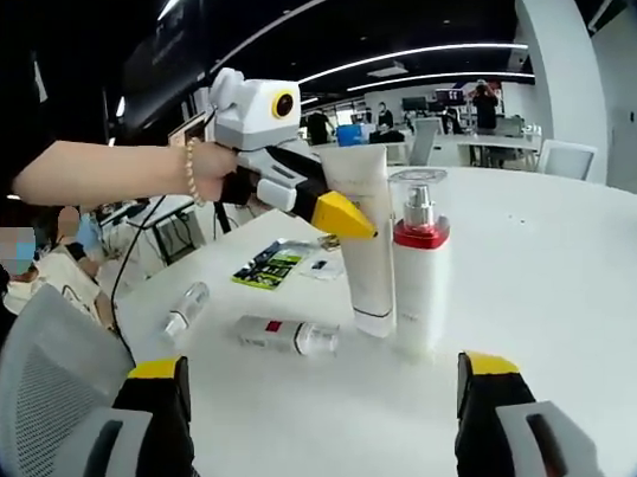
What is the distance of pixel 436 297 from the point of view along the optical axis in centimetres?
17.5

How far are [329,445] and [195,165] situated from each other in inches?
10.94

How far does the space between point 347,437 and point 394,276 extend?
0.453 feet

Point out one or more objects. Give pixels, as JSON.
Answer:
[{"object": "white desk", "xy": [564, 318]}]

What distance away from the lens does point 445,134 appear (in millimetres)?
2777

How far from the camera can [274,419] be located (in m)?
0.176

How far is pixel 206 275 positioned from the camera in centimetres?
47.0

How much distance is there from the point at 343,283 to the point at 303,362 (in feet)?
0.471

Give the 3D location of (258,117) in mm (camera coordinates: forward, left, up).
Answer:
(193, 51, 104)

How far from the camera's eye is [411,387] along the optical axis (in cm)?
18.0

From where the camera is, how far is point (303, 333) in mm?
237

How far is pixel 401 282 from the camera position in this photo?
0.607 feet

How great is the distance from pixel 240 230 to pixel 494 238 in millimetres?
623

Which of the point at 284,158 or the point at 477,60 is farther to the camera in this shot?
the point at 477,60

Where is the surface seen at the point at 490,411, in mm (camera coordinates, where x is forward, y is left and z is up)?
(48, -52, -51)

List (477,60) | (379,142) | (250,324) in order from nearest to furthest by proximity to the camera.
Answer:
1. (250,324)
2. (379,142)
3. (477,60)

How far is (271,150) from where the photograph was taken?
229 millimetres

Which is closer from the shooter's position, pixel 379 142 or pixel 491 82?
pixel 379 142
